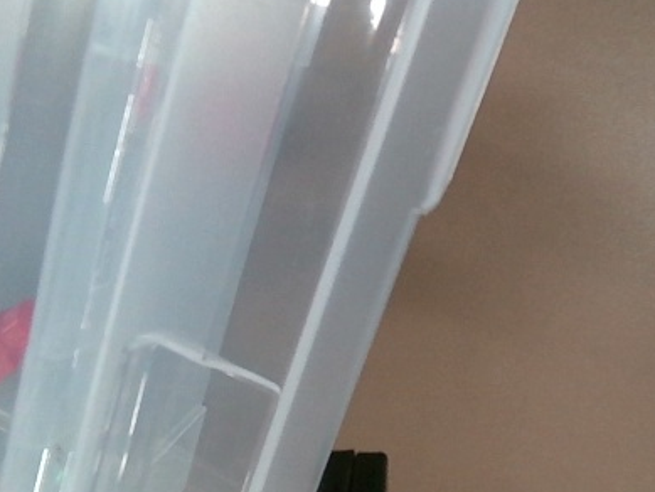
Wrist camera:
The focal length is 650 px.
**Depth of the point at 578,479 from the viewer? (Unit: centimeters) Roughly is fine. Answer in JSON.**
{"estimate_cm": 30}

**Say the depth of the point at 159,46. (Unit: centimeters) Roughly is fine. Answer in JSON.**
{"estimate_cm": 19}

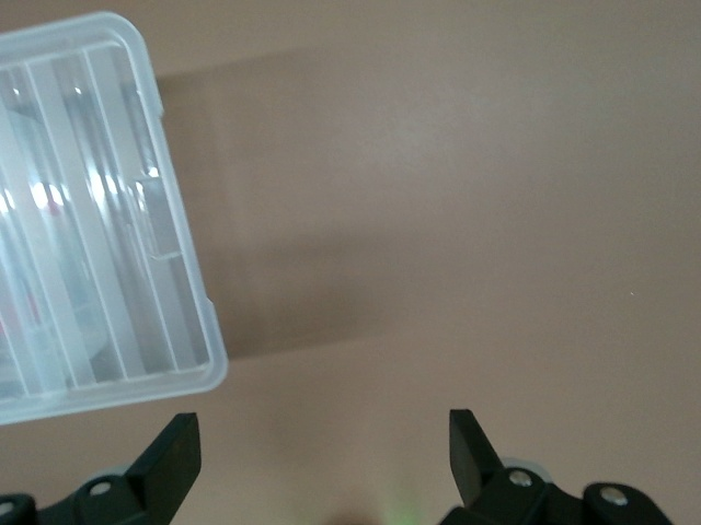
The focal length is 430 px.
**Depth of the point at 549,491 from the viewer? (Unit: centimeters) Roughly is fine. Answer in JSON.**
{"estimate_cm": 10}

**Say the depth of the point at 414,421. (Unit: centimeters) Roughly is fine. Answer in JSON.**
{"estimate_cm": 65}

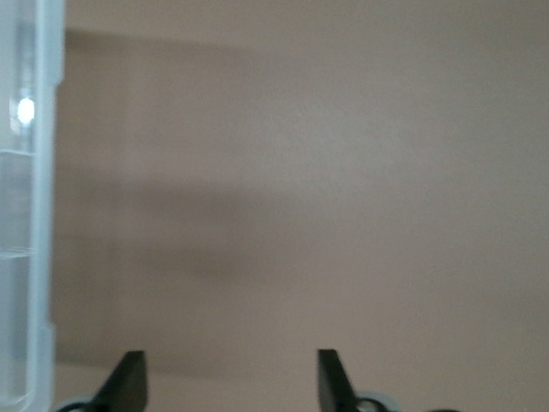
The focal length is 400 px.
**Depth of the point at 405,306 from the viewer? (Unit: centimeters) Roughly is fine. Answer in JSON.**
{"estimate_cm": 51}

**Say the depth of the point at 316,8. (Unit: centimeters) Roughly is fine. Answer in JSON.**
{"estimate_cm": 48}

